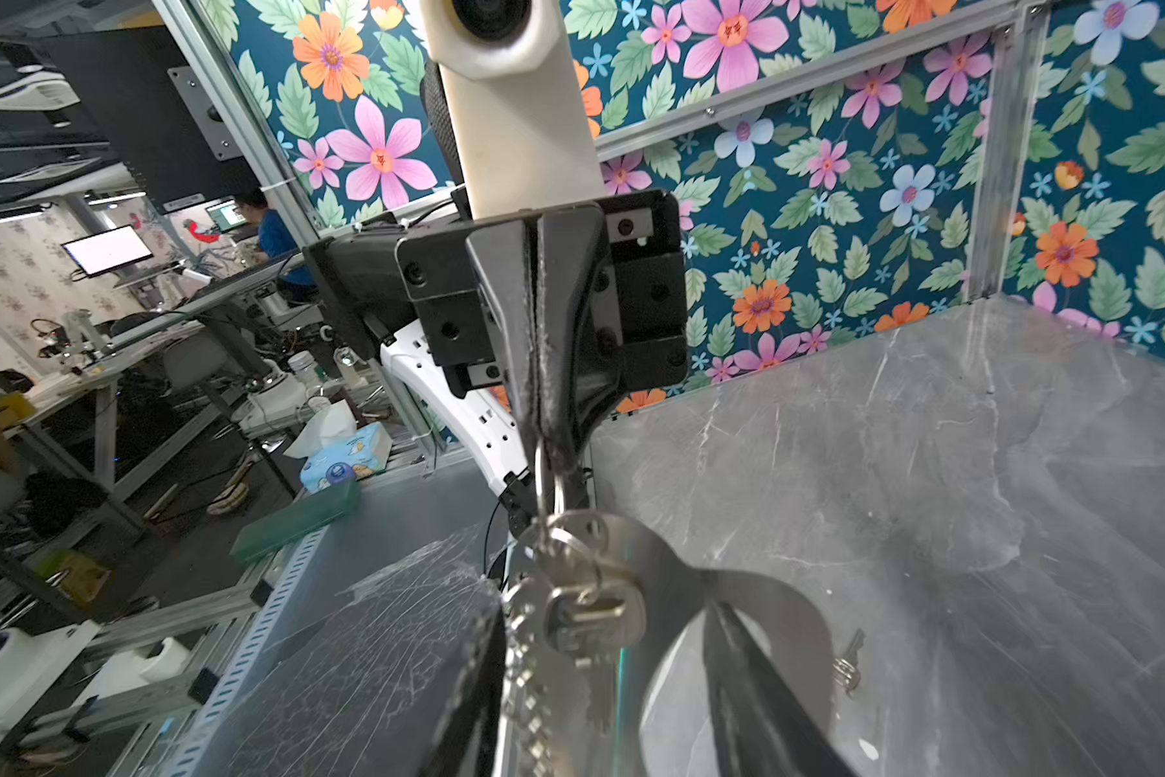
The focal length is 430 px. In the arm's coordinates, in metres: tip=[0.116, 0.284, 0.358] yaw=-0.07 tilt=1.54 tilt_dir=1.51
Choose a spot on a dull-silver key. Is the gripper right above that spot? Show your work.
Dull-silver key: at (594, 612)
Going straight down, the gripper lands: below the picture
Error right in the picture: about 0.001 m
Error up in the picture: about -0.005 m, after correcting for the viewing angle (in raw pixels, the point is above the landing spot)
Picture right, in the arm's axes = (cos(yaw), sin(yaw)) = (cos(-0.07), sin(-0.07)) = (0.998, -0.070)
Picture up, in the arm's axes = (-sin(yaw), cos(yaw)) = (0.070, 0.998)
Move = error right * picture right + error up * picture up = 0.001 * (0.998, -0.070) + (-0.005) * (0.070, 0.998) = (0.001, -0.005) m
Target = tip + move = (0.116, 0.284) + (0.001, -0.005) = (0.117, 0.279) m
Distance to move = sqrt(0.001^2 + (-0.005)^2) = 0.005 m
Lined up (within 0.02 m)? 0.005 < 0.02, so yes
